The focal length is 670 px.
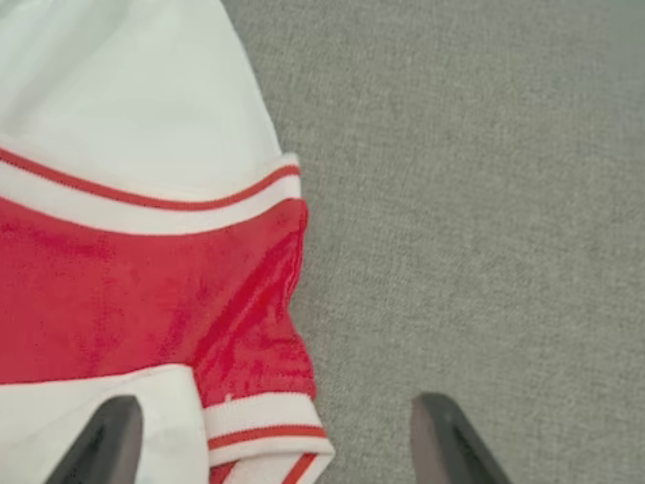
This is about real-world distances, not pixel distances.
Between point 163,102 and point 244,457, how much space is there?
0.118 meters

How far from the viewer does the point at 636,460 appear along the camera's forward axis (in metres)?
0.213

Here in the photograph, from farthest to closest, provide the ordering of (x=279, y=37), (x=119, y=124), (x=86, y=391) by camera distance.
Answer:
1. (x=279, y=37)
2. (x=119, y=124)
3. (x=86, y=391)

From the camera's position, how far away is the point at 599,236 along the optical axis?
0.252m

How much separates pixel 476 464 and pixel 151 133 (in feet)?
0.533

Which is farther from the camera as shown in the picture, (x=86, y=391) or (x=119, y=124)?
(x=119, y=124)

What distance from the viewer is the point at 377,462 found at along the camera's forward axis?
7.67 inches

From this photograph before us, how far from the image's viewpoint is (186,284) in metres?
0.199

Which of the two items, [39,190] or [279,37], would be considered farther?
[279,37]

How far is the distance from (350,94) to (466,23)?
7.1 centimetres

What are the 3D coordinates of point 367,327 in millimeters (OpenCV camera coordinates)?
(14, 27, 215)

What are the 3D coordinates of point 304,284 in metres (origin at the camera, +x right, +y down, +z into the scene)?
(-0.007, 0.014, 0.218)

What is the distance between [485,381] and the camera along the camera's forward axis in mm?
214

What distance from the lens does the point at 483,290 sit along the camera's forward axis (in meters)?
0.231

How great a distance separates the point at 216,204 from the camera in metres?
0.209

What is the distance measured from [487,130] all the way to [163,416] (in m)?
0.167

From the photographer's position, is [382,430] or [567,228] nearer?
[382,430]

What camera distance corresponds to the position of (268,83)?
25.8 centimetres

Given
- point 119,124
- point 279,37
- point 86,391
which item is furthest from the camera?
point 279,37

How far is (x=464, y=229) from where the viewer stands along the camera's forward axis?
24.2 cm

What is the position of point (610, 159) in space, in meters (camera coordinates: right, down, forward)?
(0.110, -0.031, 0.273)

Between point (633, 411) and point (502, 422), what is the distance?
46mm

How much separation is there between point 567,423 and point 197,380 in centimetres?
11.6
